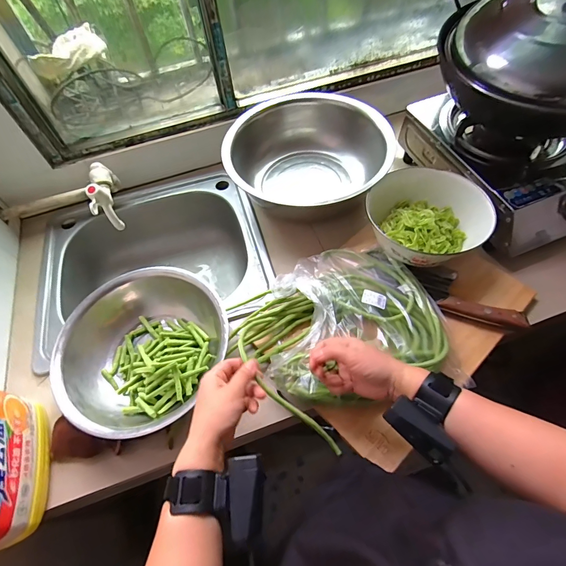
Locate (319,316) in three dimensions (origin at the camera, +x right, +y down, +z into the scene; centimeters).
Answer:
(5.6, 5.2, 51.9)

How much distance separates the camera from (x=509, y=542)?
170 millimetres

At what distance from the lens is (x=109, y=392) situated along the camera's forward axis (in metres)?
0.526

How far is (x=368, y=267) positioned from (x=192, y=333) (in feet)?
1.062

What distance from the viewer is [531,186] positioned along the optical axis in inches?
22.71

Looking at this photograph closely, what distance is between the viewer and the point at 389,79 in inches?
30.47

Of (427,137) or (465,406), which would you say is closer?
(465,406)

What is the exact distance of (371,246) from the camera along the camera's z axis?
641 mm

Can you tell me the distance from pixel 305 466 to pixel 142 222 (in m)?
0.952

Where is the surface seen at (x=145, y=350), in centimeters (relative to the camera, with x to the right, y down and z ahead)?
(-22.1, 10.9, 54.2)

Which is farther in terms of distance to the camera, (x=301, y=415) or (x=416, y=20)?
(x=416, y=20)

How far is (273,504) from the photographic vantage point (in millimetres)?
1125

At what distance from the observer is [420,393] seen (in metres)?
0.381

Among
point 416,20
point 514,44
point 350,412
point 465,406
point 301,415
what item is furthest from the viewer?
point 416,20

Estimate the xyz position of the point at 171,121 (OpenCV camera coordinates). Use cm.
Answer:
(-24.6, -35.5, 74.4)

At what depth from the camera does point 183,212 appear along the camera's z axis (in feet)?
2.753

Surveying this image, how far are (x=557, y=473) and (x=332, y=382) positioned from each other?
0.224 m

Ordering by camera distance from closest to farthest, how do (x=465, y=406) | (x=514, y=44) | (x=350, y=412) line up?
(x=465, y=406) < (x=350, y=412) < (x=514, y=44)

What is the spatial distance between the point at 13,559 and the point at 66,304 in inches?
18.22

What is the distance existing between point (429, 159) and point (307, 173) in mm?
263

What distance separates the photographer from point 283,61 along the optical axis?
2.976ft

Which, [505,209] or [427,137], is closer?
[505,209]

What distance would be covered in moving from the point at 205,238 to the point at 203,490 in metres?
0.651
